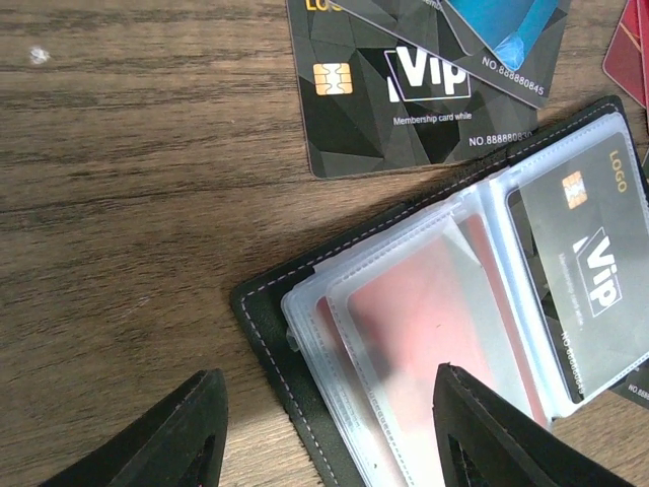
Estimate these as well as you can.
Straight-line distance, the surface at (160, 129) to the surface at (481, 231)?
around 9.5 cm

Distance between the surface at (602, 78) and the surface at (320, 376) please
around 15.0 cm

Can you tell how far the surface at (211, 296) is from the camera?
around 10.6 cm

